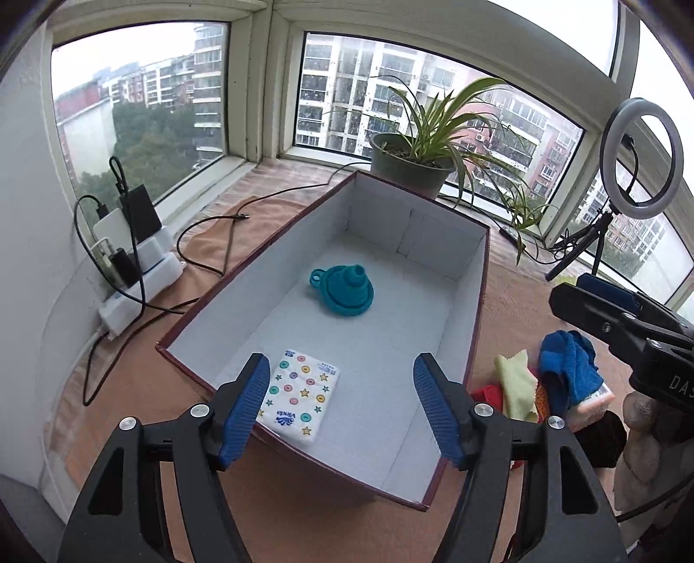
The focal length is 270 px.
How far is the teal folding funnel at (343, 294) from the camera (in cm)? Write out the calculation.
Actual span: about 5.9 cm
Edges: (338, 265), (347, 317)
Apparent span = sqrt((347 - 338)^2 + (317 - 265)^2) = 53 px
Depth = focal length * actual span / apparent span = 270 * 5.9 / 53 = 30.1 cm
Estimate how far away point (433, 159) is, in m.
0.400
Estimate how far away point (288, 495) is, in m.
0.170
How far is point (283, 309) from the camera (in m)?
0.292
